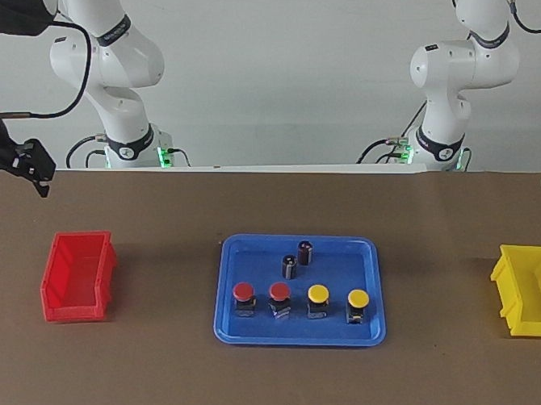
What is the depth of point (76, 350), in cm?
94.9
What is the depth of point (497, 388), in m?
0.920
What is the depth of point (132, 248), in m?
1.099
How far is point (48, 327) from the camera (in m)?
0.974
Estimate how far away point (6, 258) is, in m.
1.073
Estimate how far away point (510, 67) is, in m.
1.119
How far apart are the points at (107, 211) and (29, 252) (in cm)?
19.0
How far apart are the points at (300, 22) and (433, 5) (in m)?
0.413
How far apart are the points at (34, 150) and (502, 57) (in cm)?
97.6
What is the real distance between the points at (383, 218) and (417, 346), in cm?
33.5
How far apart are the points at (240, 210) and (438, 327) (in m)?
0.516
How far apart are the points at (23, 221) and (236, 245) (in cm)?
49.9
